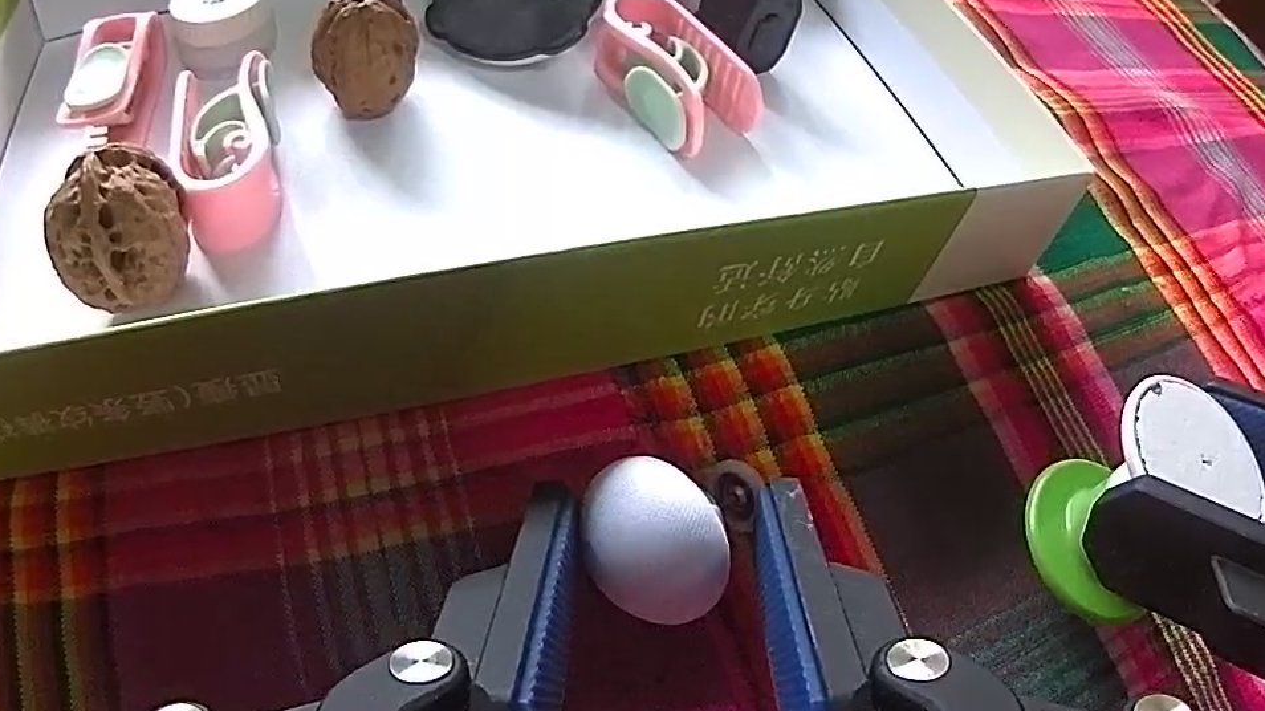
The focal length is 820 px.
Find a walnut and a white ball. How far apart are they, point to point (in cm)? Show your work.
Walnut: pixel (116, 218), depth ≈ 11.7 cm
White ball: pixel (653, 529), depth ≈ 10.9 cm
Offset in the image plane ≈ 10.3 cm
Depth offset = 11.7 − 10.9 = 0.8 cm
Distance = √(offset in the image plane² + depth offset²) = √(10.3² + 0.8²) = 10.3 cm
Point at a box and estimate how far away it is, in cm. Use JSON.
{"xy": [410, 218], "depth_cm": 16.2}
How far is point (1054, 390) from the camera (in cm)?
16.2
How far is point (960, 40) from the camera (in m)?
0.185
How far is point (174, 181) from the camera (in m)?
0.129
